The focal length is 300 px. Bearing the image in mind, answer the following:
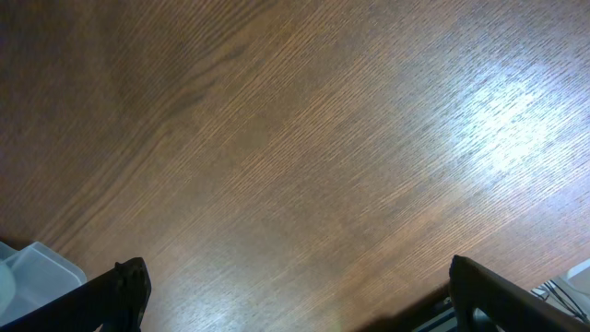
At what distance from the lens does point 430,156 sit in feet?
0.874

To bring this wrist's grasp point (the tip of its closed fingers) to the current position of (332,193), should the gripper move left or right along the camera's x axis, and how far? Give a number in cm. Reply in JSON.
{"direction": "right", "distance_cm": 3.8}

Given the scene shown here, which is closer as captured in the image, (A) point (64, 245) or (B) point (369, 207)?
(B) point (369, 207)

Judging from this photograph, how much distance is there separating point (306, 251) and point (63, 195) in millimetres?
253

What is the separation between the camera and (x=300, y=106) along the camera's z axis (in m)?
0.255

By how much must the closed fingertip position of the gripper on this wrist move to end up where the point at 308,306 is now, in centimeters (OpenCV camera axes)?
(1.8, 12.6, 24.4)

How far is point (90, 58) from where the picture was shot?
0.248 meters

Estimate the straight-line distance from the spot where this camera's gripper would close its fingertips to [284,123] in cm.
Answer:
18.1

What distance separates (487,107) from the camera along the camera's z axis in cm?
24.8

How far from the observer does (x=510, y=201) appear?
0.916 feet

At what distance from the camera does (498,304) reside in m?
0.072

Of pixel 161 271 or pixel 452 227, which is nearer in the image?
pixel 452 227

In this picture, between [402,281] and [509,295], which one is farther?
[402,281]

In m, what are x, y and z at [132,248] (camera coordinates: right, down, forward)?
(-0.172, 0.090, 0.319)

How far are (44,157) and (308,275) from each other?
287 mm

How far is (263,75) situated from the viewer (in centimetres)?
24.7

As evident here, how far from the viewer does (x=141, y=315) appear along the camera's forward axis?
0.092 metres

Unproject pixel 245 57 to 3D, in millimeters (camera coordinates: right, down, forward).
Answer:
(-38, -87, 242)

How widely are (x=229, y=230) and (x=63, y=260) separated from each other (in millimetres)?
193

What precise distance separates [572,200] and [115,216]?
0.444 meters

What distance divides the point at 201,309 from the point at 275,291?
93 mm

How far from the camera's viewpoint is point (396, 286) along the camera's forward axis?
323mm

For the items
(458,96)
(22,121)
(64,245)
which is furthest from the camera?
(64,245)

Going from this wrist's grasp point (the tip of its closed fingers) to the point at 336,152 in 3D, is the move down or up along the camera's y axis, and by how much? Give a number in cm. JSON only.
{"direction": "up", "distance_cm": 4.6}

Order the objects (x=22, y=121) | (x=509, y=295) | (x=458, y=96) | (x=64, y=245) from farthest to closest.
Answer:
(x=64, y=245) → (x=22, y=121) → (x=458, y=96) → (x=509, y=295)

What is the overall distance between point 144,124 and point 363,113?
0.194m

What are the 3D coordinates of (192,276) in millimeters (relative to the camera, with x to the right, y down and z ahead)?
(-111, 123, 330)
